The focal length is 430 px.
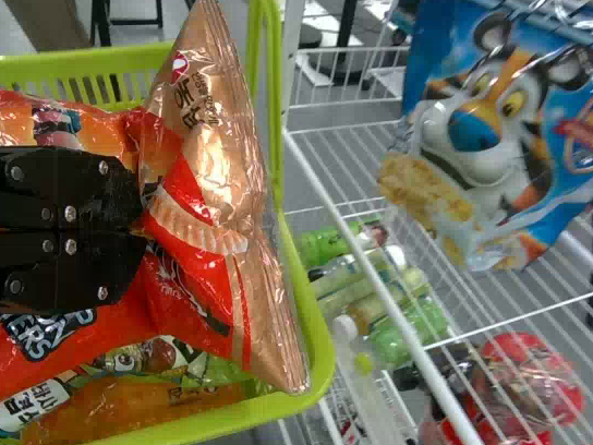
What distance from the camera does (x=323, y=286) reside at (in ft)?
2.184

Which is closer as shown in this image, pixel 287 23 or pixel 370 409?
pixel 287 23

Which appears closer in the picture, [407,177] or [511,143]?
[511,143]

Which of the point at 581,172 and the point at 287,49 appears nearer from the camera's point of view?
the point at 581,172

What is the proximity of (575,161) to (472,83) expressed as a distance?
11.6 cm

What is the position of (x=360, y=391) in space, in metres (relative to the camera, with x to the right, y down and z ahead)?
(0.089, 0.238, 0.601)

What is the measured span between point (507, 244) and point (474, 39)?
7.65 inches

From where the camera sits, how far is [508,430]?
0.447 meters

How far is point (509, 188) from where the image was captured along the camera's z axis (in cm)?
37.6

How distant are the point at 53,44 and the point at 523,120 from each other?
1.487m

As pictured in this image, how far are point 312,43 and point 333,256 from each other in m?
2.003

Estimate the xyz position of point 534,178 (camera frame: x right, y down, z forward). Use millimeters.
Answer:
(200, -37, 362)

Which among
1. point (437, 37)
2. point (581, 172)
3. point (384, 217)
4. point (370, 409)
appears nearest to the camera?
point (581, 172)

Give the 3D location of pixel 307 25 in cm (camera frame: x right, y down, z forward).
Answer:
(6.8, -119.0, 259.6)

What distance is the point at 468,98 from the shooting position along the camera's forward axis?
40.2 centimetres

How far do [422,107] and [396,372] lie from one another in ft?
1.226

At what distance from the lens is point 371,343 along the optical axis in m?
0.634

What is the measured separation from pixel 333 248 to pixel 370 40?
7.438 ft

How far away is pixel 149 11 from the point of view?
8.096ft

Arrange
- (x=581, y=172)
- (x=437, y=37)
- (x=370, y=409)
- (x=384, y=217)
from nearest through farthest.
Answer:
(x=581, y=172) → (x=437, y=37) → (x=370, y=409) → (x=384, y=217)

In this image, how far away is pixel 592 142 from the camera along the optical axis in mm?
331

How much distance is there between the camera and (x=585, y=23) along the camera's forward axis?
33.7cm

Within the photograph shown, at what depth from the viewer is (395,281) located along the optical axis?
67.9 centimetres
